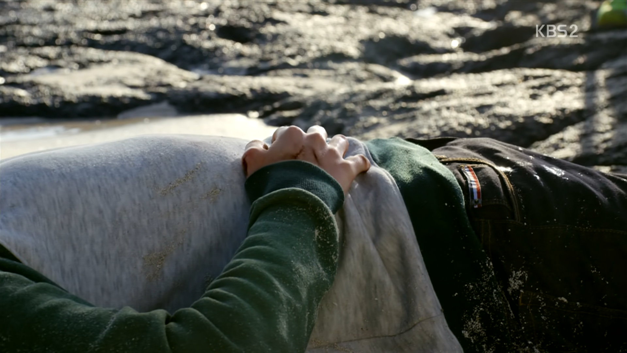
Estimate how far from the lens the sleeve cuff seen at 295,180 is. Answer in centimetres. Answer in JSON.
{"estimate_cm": 92.5}
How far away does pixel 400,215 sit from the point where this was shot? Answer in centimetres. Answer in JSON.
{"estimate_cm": 97.2}
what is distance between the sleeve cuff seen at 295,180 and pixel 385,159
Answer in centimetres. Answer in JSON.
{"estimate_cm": 16.8}
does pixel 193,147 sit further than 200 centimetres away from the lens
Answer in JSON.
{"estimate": false}
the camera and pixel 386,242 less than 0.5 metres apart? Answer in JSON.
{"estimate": false}
